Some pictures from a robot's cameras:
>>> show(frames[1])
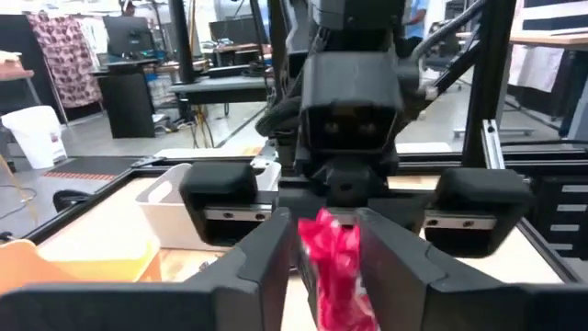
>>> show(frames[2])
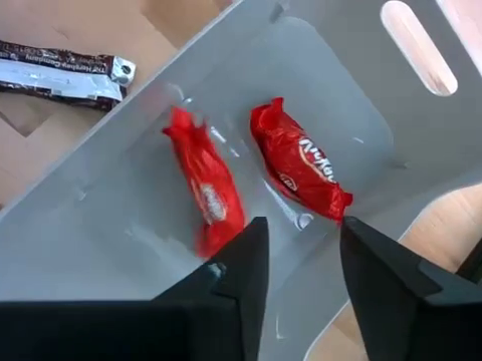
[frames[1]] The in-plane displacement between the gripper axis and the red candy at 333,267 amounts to 0.3 centimeters to the right and 1.3 centimeters down.
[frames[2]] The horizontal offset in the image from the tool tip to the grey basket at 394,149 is 6.5 centimeters to the right.
